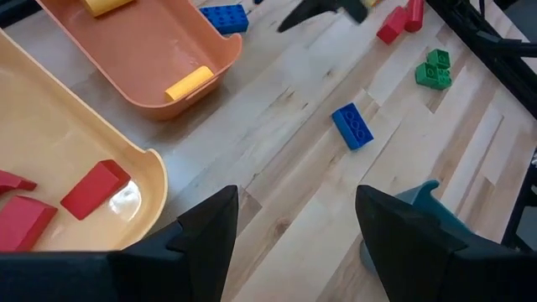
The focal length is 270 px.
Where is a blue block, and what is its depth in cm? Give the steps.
Position in the image: (357, 134)
Endpoints: (341, 108), (363, 145)
Size in pixels = sqrt((363 - 341)^2 + (145 - 108)^2) = 43 px
True size: about 6.4 cm
Depth = focal length * true size / size in pixels = 270 * 6.4 / 43 = 40.2 cm
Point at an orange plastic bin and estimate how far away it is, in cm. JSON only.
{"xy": [152, 40], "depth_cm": 35.1}
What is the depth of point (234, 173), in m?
0.348
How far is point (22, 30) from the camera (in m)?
0.308
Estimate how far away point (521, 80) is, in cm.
58.3
